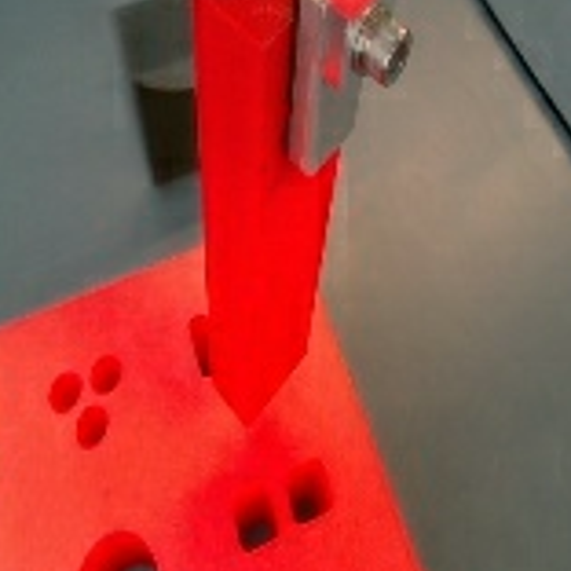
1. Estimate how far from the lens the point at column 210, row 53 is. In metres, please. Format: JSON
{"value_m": 0.125}
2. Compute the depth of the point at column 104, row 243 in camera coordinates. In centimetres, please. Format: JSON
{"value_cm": 36.6}
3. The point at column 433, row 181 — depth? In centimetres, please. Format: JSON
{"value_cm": 39.3}
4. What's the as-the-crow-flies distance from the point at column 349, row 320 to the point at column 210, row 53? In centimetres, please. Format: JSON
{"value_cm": 23.9}
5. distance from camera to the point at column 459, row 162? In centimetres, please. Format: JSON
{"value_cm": 40.0}
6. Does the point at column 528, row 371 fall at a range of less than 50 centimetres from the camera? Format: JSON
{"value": true}
